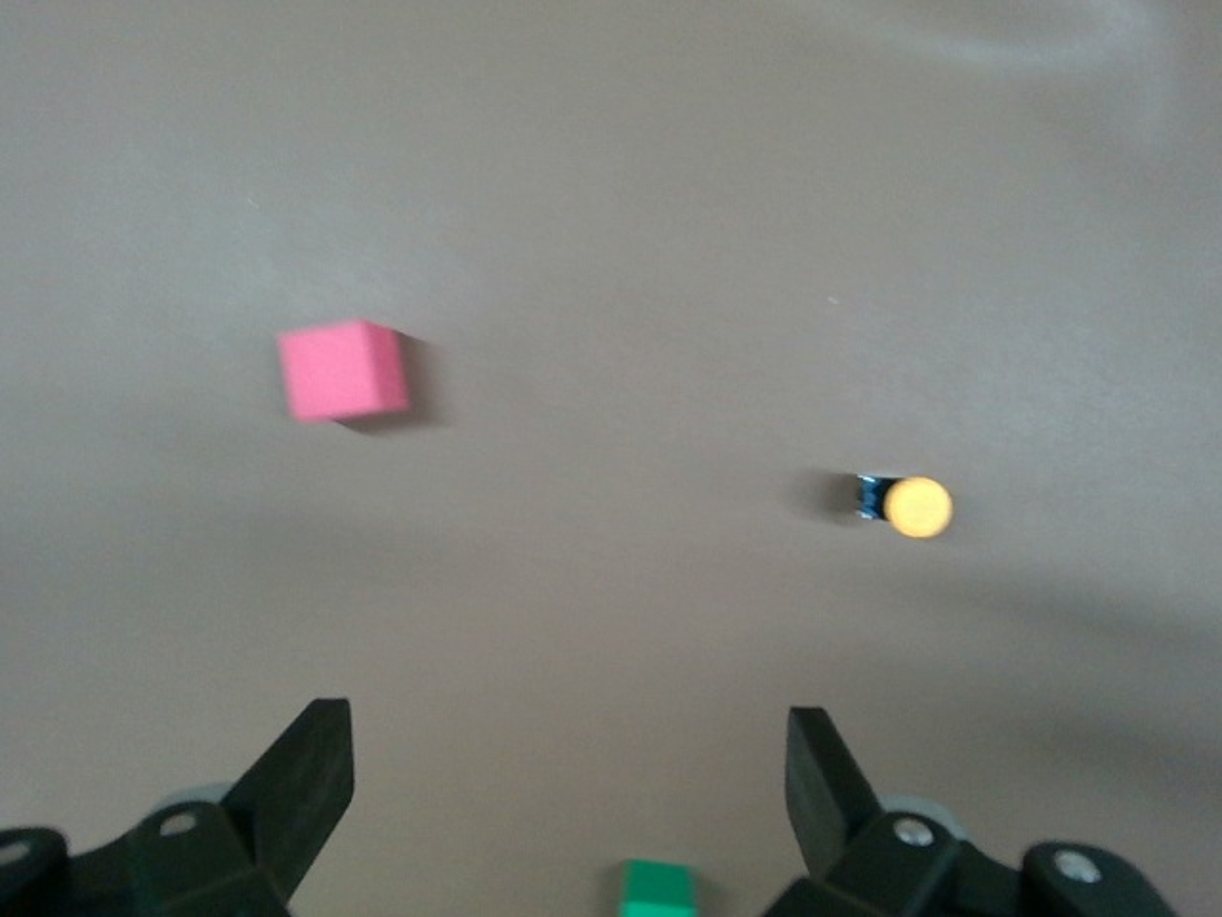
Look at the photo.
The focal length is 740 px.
Q1. Should the red cube at column 346, row 369 go left or right if it is to be horizontally centred in this photo?
A. right
B. left
A1. A.

Q2. Can you confirm whether the red cube at column 346, row 369 is wider than 40 millimeters?
A. No
B. Yes
A2. B.

Q3. In the picture, would the button be moved right or left to get to the red cube at column 346, row 369?
A. right
B. left
A3. B.

Q4. In the photo, is the green cube at column 659, row 889 right or left of the button?
A. right
B. left
A4. B.

Q5. For moving the green cube at column 659, row 889 to the button, state the direction in the image: up or down.
A. up
B. down
A5. A.

Q6. In the photo, compared with the green cube at column 659, row 889, is the red cube at column 346, row 369 down or up?
A. down
B. up
A6. B.

